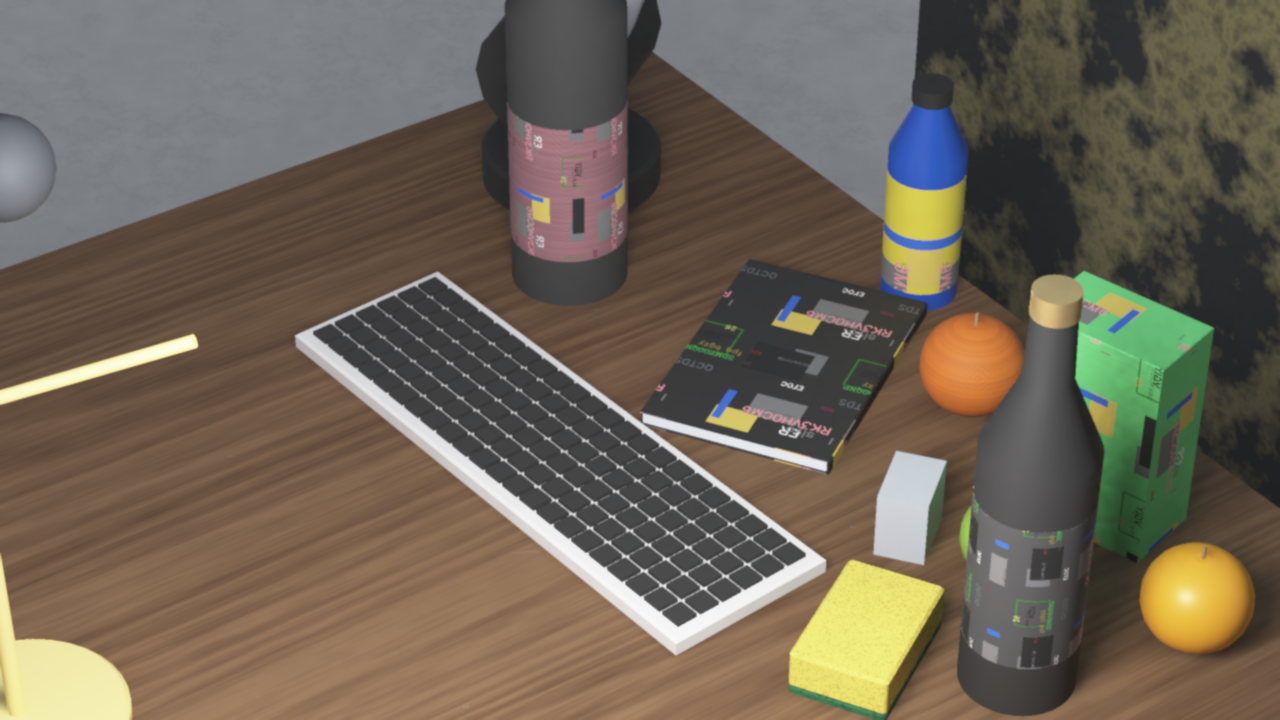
- How far is the sponge located at (x=866, y=640) from me, looking through this camera, in feet? Return JSON.
- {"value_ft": 6.0}
- How far is the bottle located at (x=925, y=198) from me, looking through this camera, in feet? Return JSON.
- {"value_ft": 7.0}
- How far is the book located at (x=785, y=366) from me, looking through this camera, in feet? Return JSON.
- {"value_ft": 6.9}
- How far is the keyboard located at (x=562, y=461) from me, looking through this camera, in feet? Return JSON.
- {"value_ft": 6.6}
- How far is the spot at pixel (x=372, y=326) from me, looking through this camera, in feet? Return JSON.
- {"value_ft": 7.0}
- How far is the spot at pixel (x=533, y=152) from me, looking through this camera, in feet? Return JSON.
- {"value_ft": 6.9}
